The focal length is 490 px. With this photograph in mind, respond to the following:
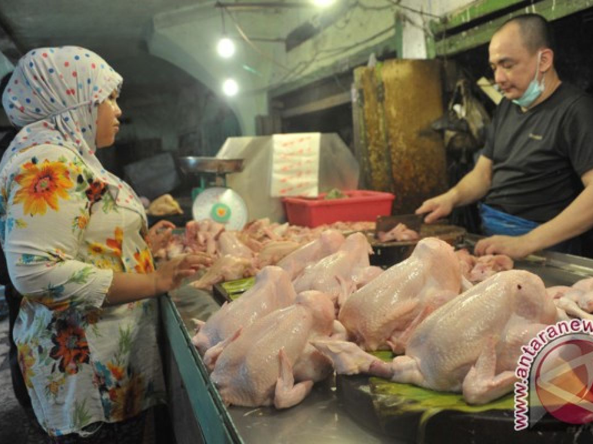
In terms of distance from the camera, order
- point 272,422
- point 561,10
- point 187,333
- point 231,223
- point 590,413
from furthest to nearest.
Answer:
point 231,223, point 561,10, point 187,333, point 272,422, point 590,413

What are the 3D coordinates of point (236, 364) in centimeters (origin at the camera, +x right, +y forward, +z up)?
(-18, 149, -43)

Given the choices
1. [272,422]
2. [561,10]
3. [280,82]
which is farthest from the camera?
[280,82]

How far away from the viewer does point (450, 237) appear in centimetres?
311

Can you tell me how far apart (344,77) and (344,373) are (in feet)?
21.3

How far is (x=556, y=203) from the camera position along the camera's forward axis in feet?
11.1

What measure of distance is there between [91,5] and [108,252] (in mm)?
7291

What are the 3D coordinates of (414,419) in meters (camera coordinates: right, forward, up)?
(0.29, 1.18, -0.48)

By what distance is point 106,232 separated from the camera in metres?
2.28

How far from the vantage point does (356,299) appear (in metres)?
1.67

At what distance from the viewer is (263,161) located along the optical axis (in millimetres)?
4827

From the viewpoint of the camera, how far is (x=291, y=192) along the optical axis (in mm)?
4776

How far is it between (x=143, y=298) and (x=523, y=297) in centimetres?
166

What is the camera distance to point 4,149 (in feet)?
12.1

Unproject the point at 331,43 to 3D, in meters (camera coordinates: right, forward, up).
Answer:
(0.56, 7.71, 2.84)

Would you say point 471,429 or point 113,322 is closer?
point 471,429

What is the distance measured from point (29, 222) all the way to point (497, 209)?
3.19 metres

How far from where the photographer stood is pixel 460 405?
120cm

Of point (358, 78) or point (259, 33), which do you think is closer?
point (358, 78)

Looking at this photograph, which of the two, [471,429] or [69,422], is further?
[69,422]

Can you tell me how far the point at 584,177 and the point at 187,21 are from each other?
25.9 feet

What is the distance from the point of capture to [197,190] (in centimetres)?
489

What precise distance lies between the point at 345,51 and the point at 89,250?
5933 millimetres
